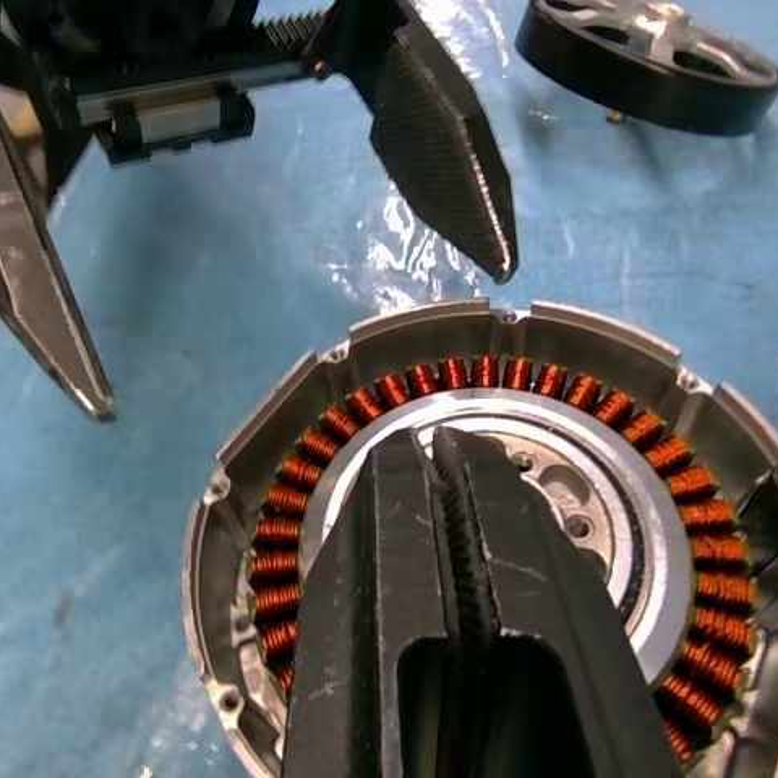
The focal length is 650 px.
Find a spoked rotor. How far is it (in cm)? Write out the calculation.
Position in the image: (645, 59)
Edge pixels: (520, 27), (776, 93)
Apparent size = sqrt((776 - 520)^2 + (93 - 27)^2) = 264 px
Real size ≈ 8.2 cm
Distance from the camera = focal length * real size / apparent size = 650 * 8.2 / 264 = 20.2 cm
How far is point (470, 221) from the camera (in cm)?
12.4
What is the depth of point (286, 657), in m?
0.10
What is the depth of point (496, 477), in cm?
8.1
